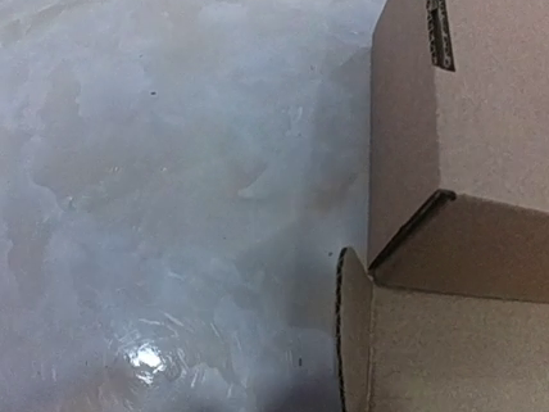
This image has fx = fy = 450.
How far does point (44, 262) lie from the point of view of this shot (cm)? 11.7
Range to point (470, 216) (cm)? 8.3
Where along the depth axis is point (54, 374), counting from the camera (cm)? 10.5
Checking: how far is point (230, 406) from my camera right now (cm)? 10.6
